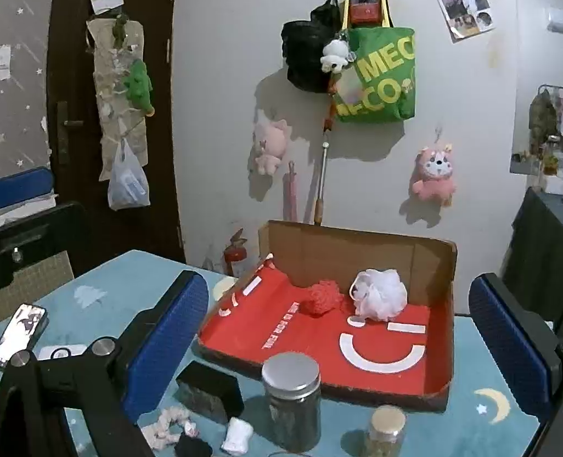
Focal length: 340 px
straight-line distance the white roll at (238,435) to the pink scrunchie at (169,427) = 10 centimeters
the black block at (210,391) z distance from camera = 36 centimeters
lens-to-pink scrunchie at (169,427) distance = 37 centimeters
distance camera to the small jar at (383,435) = 28 centimeters
the white roll at (238,435) distance from lens = 34 centimeters
the big jar at (291,402) depth (from camera) = 30 centimeters
the red knitted ball at (321,296) depth = 56 centimeters
larger camera distance the black scrunchie at (192,449) or pixel (309,100) = pixel (309,100)
